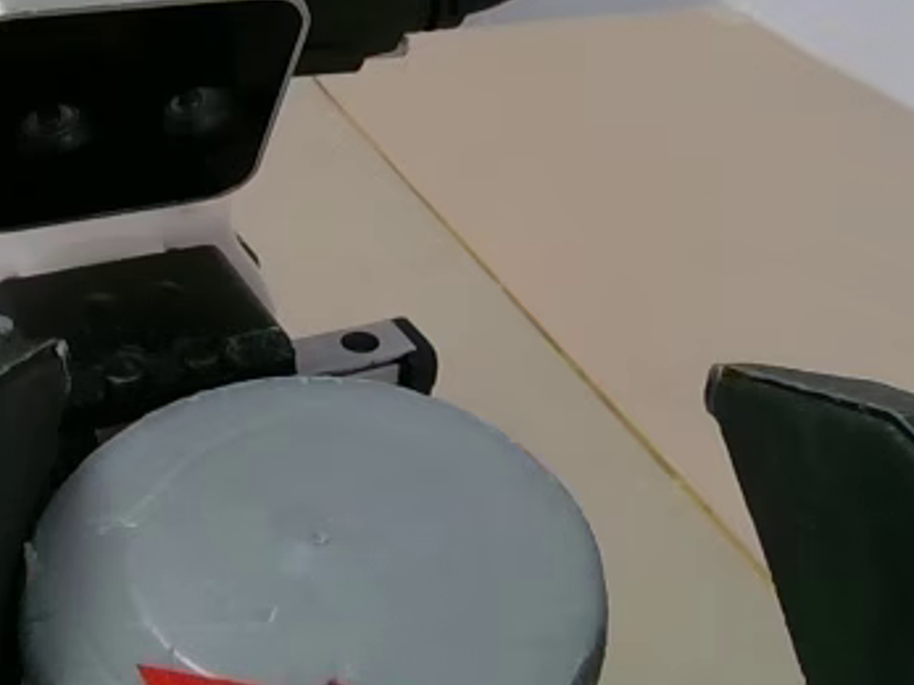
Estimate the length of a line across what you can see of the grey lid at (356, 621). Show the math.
Physical size ≈ 4.6 cm
Opposite edges: (31, 563), (601, 666)
Apparent size = sqrt((601 - 31)^2 + (666 - 563)^2) = 579 px
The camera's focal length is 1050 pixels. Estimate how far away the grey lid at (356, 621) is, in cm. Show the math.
Distance from the camera = focal length * physical size / apparent size = 1050 * 4.6 / 579 = 8.3 cm
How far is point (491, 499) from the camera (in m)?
0.094
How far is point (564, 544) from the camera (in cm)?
9.0
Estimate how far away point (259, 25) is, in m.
0.119
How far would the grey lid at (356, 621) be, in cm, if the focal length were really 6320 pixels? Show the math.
Distance from the camera = focal length * physical size / apparent size = 6320 * 4.6 / 579 = 50.2 cm
